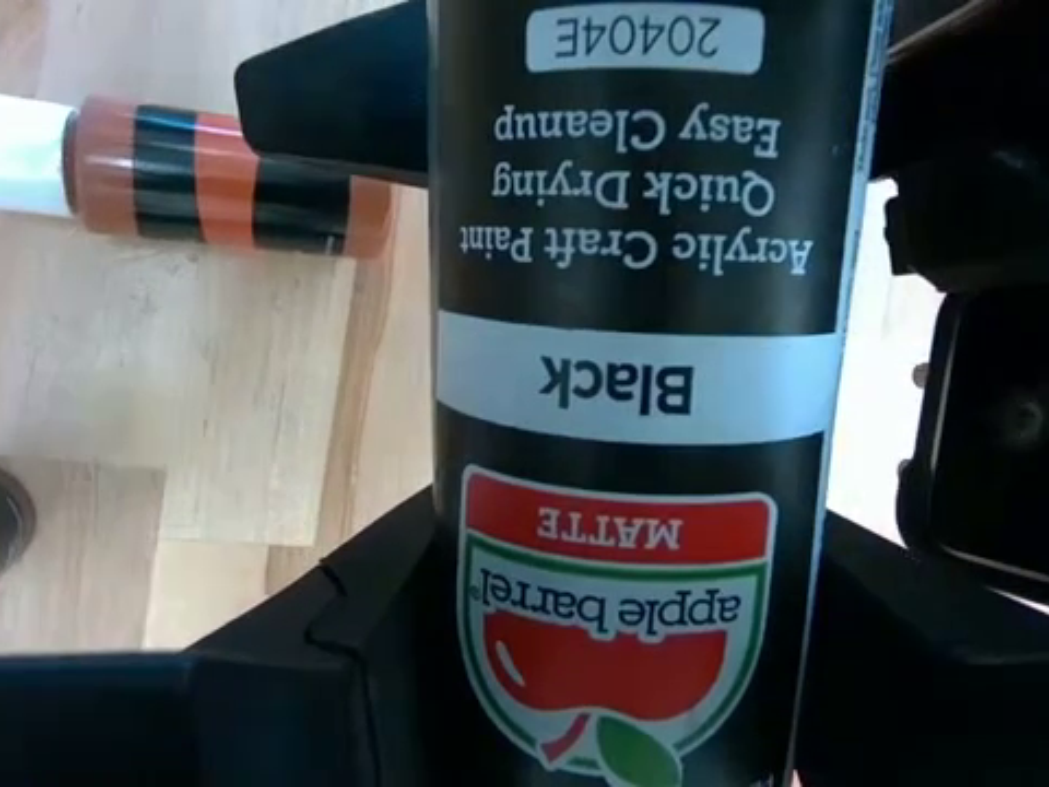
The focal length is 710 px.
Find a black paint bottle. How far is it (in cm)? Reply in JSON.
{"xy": [647, 329], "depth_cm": 6.0}
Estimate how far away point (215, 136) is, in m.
0.174
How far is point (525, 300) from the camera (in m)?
0.063
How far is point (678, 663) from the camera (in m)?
0.065
